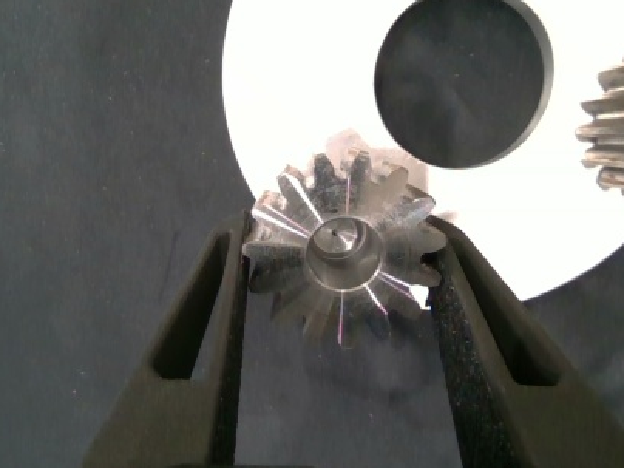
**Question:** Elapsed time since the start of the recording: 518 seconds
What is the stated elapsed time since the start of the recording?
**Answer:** The stated elapsed time is 518 seconds.

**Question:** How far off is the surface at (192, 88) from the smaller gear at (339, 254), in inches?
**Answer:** 3.3in

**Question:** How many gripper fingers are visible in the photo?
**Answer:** Two gripper fingers are visible.

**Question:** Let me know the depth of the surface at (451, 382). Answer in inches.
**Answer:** 3.8in

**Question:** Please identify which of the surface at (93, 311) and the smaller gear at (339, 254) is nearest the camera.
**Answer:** the smaller gear at (339, 254)

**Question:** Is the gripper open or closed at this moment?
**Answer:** The gripper is closed on a metal gear.

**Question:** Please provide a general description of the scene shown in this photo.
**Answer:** A dark two-fingered gripper holds a shiny metal gear with a recessed round centre. Behind it, a white disc with a large round hole rests on a dark surface. Part of another toothed metal piece is visible at the right edge.

